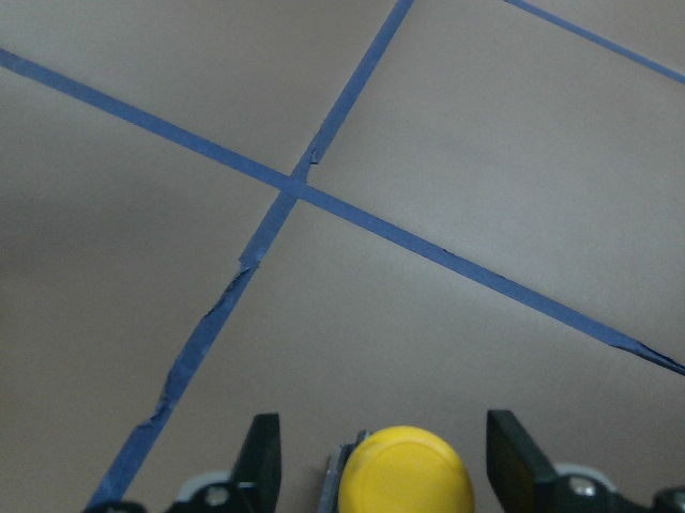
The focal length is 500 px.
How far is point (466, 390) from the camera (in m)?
0.233
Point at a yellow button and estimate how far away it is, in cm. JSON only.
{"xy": [406, 470], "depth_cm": 13.4}
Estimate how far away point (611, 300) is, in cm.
27.1
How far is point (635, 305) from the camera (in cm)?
27.2
